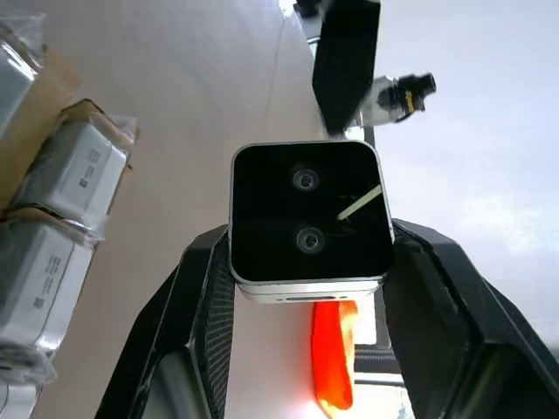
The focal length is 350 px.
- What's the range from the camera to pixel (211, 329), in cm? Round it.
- 7 centimeters
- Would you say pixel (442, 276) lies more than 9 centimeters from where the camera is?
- nope
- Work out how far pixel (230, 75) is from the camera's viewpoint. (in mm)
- 342 millimeters
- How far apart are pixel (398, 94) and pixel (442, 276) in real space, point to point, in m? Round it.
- 0.57 meters
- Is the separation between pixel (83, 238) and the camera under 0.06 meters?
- nope
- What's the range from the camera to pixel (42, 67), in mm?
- 134 millimeters
